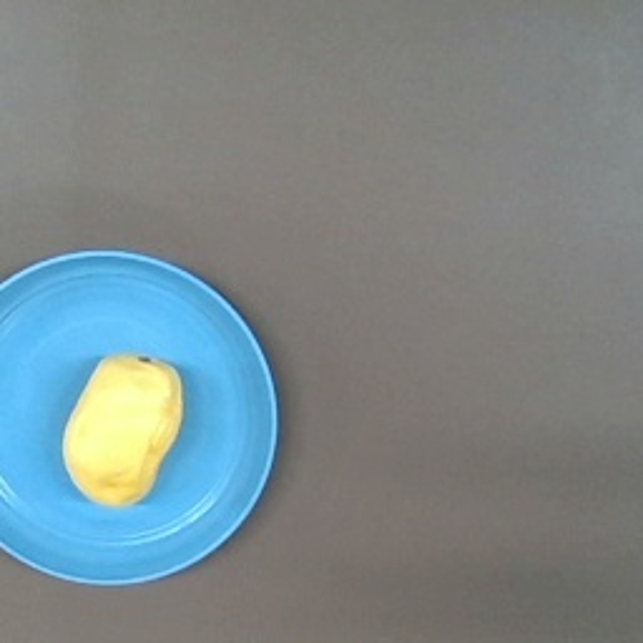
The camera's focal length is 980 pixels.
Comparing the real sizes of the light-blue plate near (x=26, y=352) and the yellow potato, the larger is the light-blue plate.
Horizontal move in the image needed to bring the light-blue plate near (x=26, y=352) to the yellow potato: right.
